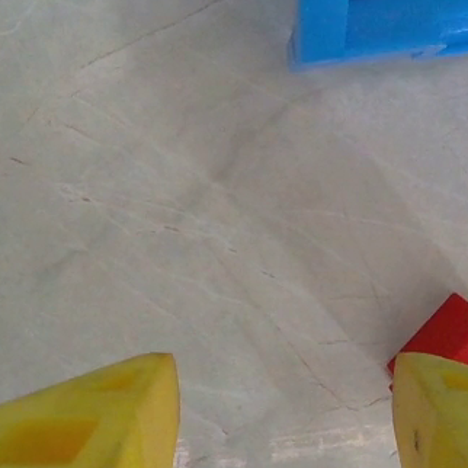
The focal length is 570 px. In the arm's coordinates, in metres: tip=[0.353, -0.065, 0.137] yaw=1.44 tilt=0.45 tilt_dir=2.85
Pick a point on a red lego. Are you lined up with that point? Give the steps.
Red lego: pixel (464, 339)
Spot straight below the gripper: (258, 261)
Offset right in the picture ~ 0.067 m
Offset up in the picture ~ -0.022 m
Picture right, in the arm's axes = (cos(yaw), sin(yaw)) = (cos(1.44), sin(1.44)) = (0.130, 0.991)
Picture up, in the arm's axes = (-sin(yaw), cos(yaw)) = (-0.991, 0.130)
Move = offset right * picture right + offset up * picture up = 0.067 * (0.130, 0.991) + (-0.022) * (-0.991, 0.130) = (0.031, 0.064) m
Target = tip + move = (0.353, -0.065) + (0.031, 0.064) = (0.384, -0.001) m
Length of the move = sqrt(0.031**2 + 0.064**2) = 0.071 m
Lined up (within 0.02 m)? 0.071 >= 0.02, so no
